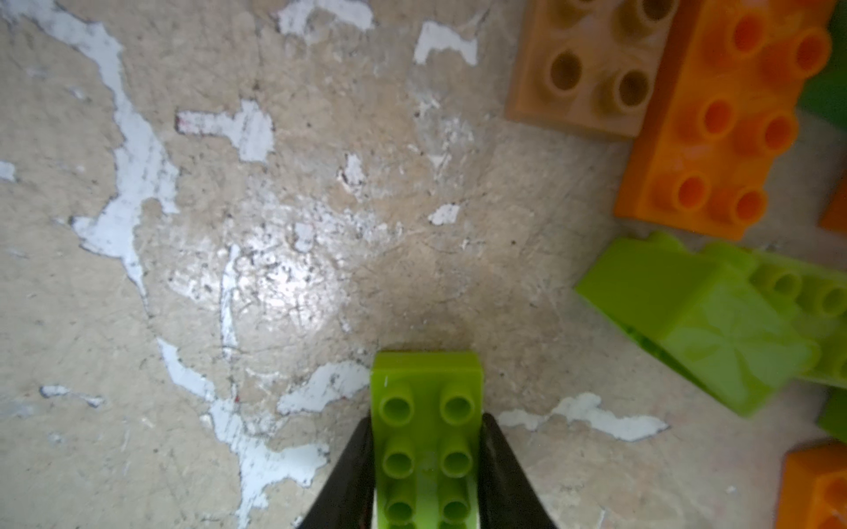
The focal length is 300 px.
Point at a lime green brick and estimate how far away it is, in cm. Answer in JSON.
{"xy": [425, 386], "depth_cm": 8.2}
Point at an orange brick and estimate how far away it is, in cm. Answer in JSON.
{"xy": [745, 50], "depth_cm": 6.8}
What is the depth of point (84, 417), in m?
0.09
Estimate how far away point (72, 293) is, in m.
0.08
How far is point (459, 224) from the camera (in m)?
0.08
